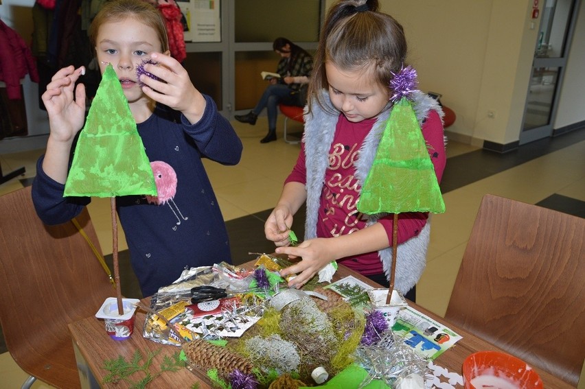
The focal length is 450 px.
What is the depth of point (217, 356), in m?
0.83
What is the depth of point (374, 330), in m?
0.88
